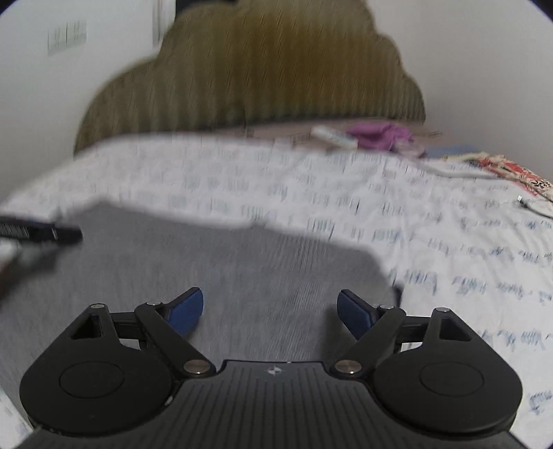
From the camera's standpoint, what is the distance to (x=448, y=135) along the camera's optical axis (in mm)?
1215

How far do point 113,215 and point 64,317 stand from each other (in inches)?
6.92

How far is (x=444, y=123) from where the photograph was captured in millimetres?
1453

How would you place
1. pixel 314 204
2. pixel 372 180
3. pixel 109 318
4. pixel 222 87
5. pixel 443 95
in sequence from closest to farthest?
pixel 109 318
pixel 314 204
pixel 372 180
pixel 222 87
pixel 443 95

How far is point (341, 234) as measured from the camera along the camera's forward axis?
10.75 inches

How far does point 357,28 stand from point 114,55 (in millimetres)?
1165

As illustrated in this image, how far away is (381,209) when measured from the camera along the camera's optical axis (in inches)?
12.55

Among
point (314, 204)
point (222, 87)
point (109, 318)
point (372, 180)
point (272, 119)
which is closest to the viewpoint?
point (109, 318)

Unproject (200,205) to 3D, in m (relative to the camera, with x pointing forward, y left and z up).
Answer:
(0.323, 0.095, 0.034)

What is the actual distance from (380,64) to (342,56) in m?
0.310

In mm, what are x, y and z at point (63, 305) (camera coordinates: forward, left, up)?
(171, 196, -68)

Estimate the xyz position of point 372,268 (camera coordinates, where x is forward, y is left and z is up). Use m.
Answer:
(0.224, -0.090, -0.034)

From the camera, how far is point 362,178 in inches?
15.68

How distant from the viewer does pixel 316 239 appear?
0.262 meters

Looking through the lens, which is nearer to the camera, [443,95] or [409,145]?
[409,145]

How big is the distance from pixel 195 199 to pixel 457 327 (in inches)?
12.94

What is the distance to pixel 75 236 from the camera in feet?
0.779

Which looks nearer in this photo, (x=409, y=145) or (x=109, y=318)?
(x=109, y=318)

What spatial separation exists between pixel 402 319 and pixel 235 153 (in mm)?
471

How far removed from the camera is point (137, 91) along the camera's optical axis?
0.733 meters

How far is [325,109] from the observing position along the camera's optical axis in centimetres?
116.0

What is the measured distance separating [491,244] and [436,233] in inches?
3.37
